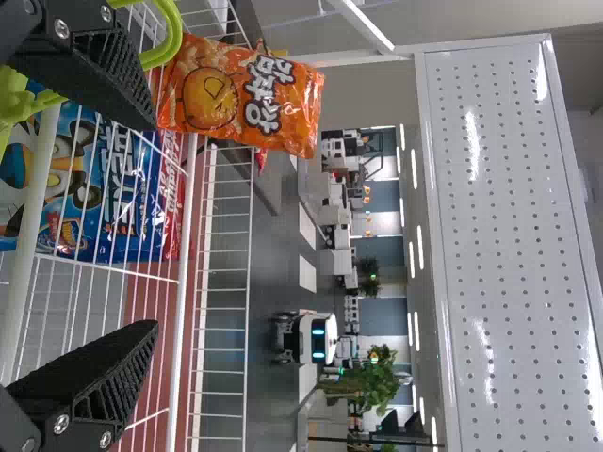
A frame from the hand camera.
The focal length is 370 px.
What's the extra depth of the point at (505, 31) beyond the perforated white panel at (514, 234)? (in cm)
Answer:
129.8 centimeters
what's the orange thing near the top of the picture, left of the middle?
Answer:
it's a shiny orange snack packet with a cartoon face on it.
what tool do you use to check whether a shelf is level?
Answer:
a spirit level
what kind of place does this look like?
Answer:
a big indoor room, like an office or lab
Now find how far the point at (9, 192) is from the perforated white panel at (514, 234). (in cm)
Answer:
61.4 centimeters
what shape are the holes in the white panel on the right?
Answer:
small and round
